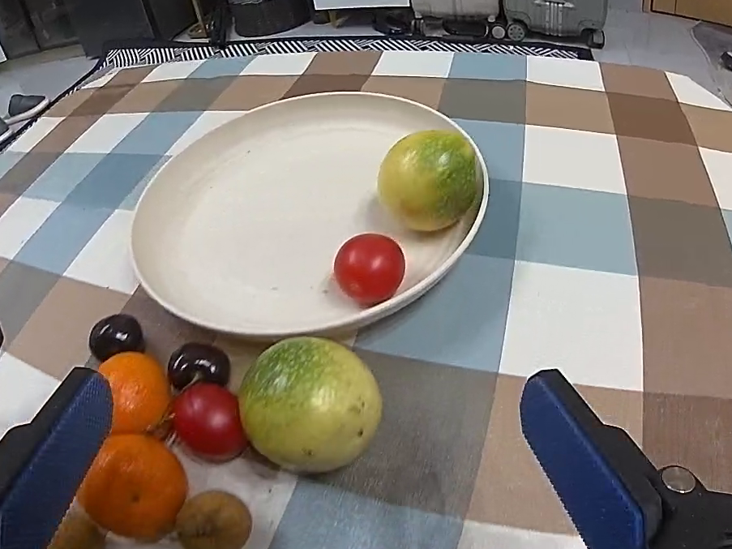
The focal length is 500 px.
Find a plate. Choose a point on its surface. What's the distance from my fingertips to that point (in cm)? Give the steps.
Where the fingertips would meet: at (319, 373), depth ≈ 12.9 cm
Plate: at (245, 212), depth ≈ 35.2 cm
Ahead = object depth - fingertip depth = 35.2 - 12.9 = 22.3 cm
Right of the fingertips ≈ -5.1 cm
Down from the fingertips ≈ -5.4 cm
Straight-line distance = √(ahead² + right² + down²) = √(22.3² + (-5.1)² + (-5.4)²) = 23.5 cm
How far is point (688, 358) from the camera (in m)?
0.20
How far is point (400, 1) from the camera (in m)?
1.81
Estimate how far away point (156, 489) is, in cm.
18.4
